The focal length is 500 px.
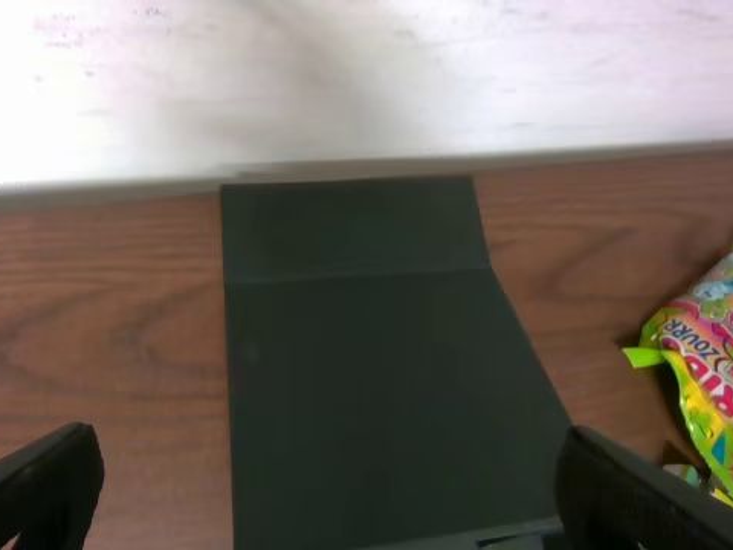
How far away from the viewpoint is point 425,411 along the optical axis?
0.966 feet

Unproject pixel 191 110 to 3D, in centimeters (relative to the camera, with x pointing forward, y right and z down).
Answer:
(31.8, -11.6, -10.9)

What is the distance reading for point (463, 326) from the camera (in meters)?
0.345

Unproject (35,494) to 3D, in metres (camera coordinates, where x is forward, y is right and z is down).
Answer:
(0.071, -0.051, 0.034)

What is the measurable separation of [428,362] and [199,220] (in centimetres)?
19.0

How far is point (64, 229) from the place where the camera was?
32.9cm

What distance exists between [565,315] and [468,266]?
86 mm

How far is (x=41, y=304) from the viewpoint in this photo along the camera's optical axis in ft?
1.022

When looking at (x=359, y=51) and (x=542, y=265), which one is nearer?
(x=359, y=51)

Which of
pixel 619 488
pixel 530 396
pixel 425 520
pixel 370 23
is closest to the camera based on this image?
pixel 619 488

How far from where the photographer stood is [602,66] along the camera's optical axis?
361 millimetres

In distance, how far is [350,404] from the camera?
291mm

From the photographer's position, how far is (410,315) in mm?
345

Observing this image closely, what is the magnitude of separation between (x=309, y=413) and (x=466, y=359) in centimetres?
10.9

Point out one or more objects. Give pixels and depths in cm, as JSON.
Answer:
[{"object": "white wall", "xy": [289, 77], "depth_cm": 30.9}]

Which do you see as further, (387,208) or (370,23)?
(387,208)

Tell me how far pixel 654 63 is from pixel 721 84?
0.287 ft

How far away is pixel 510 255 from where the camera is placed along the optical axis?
0.401 meters
